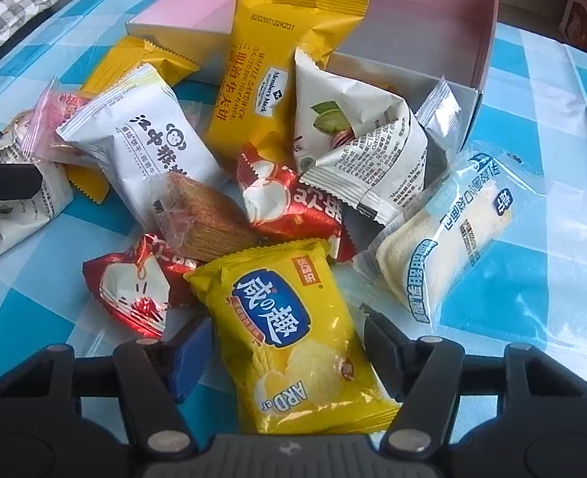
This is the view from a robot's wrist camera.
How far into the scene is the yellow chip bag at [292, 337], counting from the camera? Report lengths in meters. The distance between the lens and the yellow chip bag at [292, 337] is 0.143 m.
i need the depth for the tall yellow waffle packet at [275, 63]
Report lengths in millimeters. In this image, the depth of the tall yellow waffle packet at [275, 63] is roughly 180 mm.
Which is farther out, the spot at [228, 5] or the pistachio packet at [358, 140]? Looking at the spot at [228, 5] and the pistachio packet at [358, 140], the one further back is the spot at [228, 5].
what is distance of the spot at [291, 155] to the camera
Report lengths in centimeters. The spot at [291, 155] lies at roughly 20.1 cm from the camera.
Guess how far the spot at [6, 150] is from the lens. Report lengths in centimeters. From the lens, the spot at [6, 150] is about 17.6 cm away.
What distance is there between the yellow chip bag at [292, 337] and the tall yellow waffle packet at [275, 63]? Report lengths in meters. The yellow chip bag at [292, 337] and the tall yellow waffle packet at [275, 63] are 0.124 m apart.
